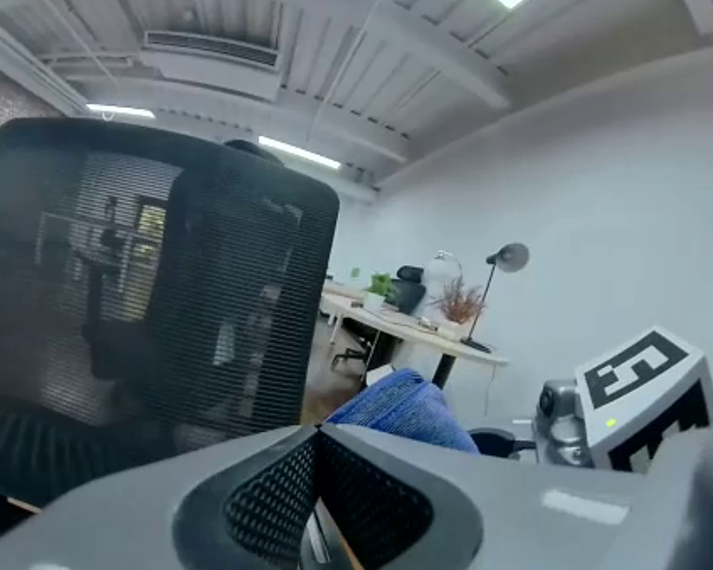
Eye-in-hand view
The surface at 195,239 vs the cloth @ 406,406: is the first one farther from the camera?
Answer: Yep.
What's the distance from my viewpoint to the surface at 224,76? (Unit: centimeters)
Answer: 208.1 cm.
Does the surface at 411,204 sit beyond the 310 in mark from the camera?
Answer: Nope.
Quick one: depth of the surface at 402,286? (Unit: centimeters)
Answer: 272.4 cm.
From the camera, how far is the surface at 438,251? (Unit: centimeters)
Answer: 255.5 cm.
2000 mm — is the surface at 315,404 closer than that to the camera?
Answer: Yep.
